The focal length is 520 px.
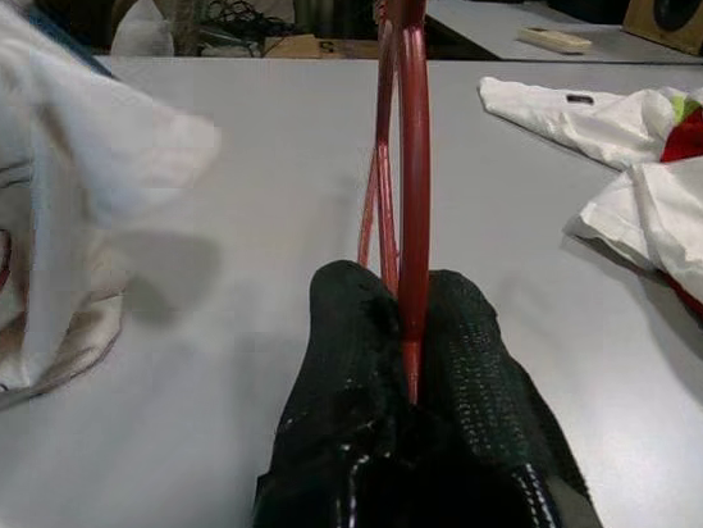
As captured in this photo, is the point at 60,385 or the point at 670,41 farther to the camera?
the point at 670,41

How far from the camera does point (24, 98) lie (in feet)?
0.466

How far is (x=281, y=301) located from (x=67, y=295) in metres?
0.104

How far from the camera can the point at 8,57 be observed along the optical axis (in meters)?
0.137

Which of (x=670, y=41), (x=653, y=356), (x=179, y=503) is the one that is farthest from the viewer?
(x=670, y=41)

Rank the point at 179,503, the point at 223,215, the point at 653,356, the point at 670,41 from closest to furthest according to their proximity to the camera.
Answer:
1. the point at 179,503
2. the point at 653,356
3. the point at 223,215
4. the point at 670,41

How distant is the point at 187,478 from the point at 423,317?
148mm

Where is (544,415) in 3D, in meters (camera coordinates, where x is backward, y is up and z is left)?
(-0.064, -0.018, -0.023)

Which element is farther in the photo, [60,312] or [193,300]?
[193,300]

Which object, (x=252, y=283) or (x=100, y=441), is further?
(x=252, y=283)

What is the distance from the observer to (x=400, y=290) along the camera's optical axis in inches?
2.98

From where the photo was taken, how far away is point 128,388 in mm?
217

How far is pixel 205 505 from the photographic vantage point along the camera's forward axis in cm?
18.1

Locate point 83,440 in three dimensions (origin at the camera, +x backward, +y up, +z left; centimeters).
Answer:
(-19.7, -6.5, 10.0)

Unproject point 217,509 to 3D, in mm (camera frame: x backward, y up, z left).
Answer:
(-180, -83, 46)

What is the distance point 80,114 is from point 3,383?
0.350 ft

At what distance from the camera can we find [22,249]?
6.86 inches

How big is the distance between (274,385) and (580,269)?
0.640 ft

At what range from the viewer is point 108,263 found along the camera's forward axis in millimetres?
246

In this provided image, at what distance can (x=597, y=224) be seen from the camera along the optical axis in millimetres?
321

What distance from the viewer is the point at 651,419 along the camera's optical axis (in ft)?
0.725

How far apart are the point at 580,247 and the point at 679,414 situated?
13.0cm

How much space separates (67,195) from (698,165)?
338 mm
